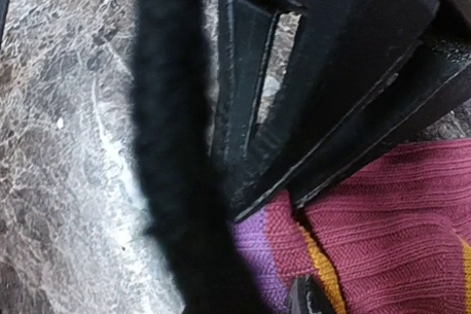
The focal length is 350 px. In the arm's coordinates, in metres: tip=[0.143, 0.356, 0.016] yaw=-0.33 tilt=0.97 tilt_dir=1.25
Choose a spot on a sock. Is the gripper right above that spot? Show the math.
Sock: at (421, 227)
Spot straight below the gripper: (258, 292)
Error right in the image ≈ 0.053 m
Error up in the image ≈ 0.017 m
Image right, in the arm's axes = (cos(yaw), sin(yaw)) = (cos(-0.33), sin(-0.33)) = (0.946, -0.324)
Image up, in the arm's axes = (-sin(yaw), cos(yaw)) = (0.324, 0.946)
Move = error right × image right + error up × image up = 0.053 × (0.946, -0.324) + 0.017 × (0.324, 0.946) = (0.056, -0.001) m
New position = tip + move = (0.143, 0.356) + (0.056, -0.001) = (0.199, 0.355) m
Distance to move = √(0.056² + (-0.001)²) = 0.056 m
Lined up (within 0.02 m)? 0.056 ≥ 0.02, so no
